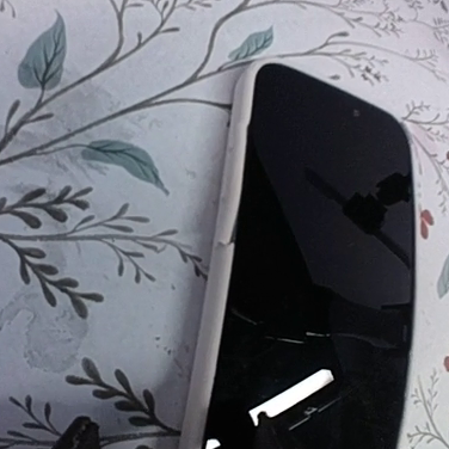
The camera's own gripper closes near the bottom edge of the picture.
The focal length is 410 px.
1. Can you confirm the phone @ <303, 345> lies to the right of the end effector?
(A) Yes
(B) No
A
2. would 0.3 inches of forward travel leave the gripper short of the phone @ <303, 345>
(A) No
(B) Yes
B
